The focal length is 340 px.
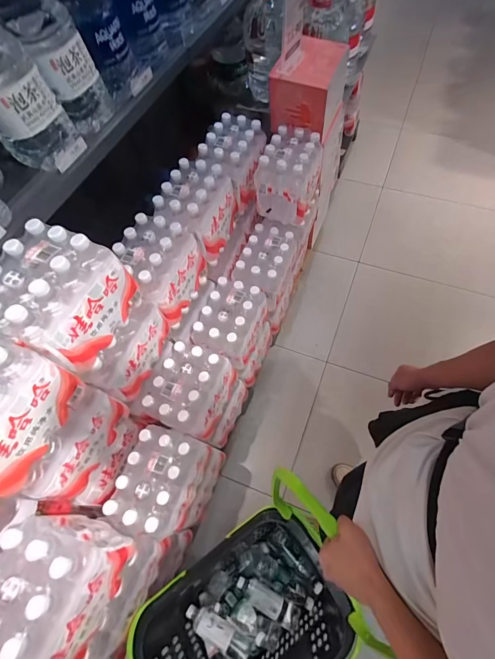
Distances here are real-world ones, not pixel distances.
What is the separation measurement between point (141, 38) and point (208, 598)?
1717mm

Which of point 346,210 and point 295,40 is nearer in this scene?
point 295,40

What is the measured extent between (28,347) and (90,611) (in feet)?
1.796

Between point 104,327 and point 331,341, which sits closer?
point 104,327

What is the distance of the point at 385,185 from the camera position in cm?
194.3

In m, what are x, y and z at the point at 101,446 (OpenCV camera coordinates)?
(-0.366, 0.291, 0.939)

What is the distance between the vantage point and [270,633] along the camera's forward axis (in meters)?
1.137

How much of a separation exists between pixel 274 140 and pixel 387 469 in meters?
1.078

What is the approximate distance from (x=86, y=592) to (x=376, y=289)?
5.183 feet

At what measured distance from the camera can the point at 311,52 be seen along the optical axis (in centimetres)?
102.9

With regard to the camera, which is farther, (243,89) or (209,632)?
(243,89)

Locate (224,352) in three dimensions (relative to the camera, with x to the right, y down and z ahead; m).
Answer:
(-0.069, 0.069, 1.152)

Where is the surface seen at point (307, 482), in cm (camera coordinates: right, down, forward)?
(24.2, 58.6, 134.9)

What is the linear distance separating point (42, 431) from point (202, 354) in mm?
453

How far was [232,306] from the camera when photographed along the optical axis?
3.670 feet

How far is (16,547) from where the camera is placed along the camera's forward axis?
72.5cm

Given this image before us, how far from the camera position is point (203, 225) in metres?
1.063

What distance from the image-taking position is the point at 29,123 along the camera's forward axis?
72.1cm

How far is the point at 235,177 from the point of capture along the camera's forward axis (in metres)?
1.142

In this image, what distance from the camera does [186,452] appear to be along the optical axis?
962 mm

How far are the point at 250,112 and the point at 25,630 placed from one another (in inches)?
69.41

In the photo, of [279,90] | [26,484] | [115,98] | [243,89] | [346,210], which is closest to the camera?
[26,484]

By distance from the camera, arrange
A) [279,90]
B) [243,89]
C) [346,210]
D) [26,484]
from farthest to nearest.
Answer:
[346,210]
[243,89]
[279,90]
[26,484]
